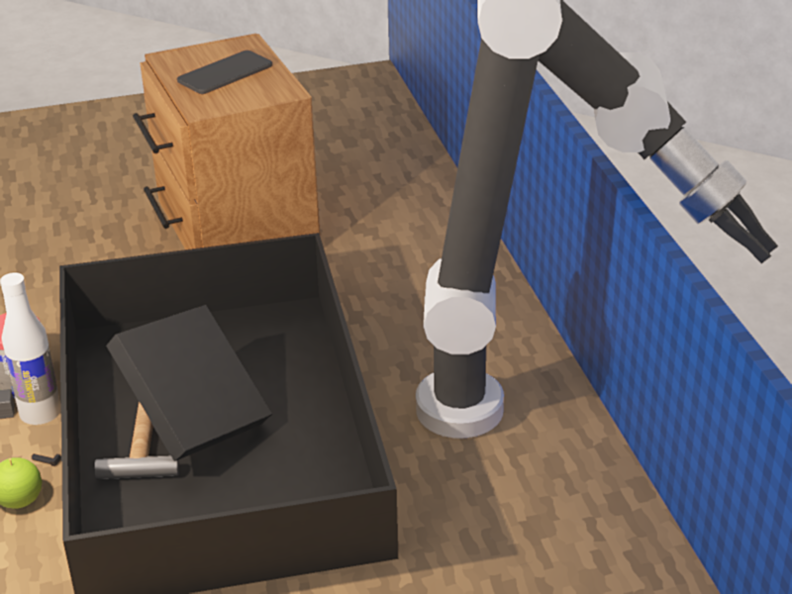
Q1. Say whether point [429, 518] is located less than 400 centimetres from the camera that shot this.
1. Yes 2. No
A1. 1. Yes

Q2. the depth at the phone at [224, 71]?
1. 225 centimetres 2. 113 centimetres 3. 448 centimetres 4. 890 centimetres
A2. 1. 225 centimetres

Q3. I'd like the distance from the camera to the bottle at [28, 356].
1. 193 centimetres 2. 106 centimetres 3. 59 centimetres 4. 349 centimetres
A3. 1. 193 centimetres

Q4. Which sits in front relative to the camera, point [706, 274] or point [160, 258]?
1. point [160, 258] 2. point [706, 274]
A4. 1. point [160, 258]

Q5. What's the length of the vector from the box at [188, 381] to the bottle at [28, 356]?
1. 23 centimetres 2. 39 centimetres
A5. 1. 23 centimetres

Q6. Give me the range from the camera to the box at [188, 381].
1. 388 centimetres 2. 190 centimetres
A6. 2. 190 centimetres

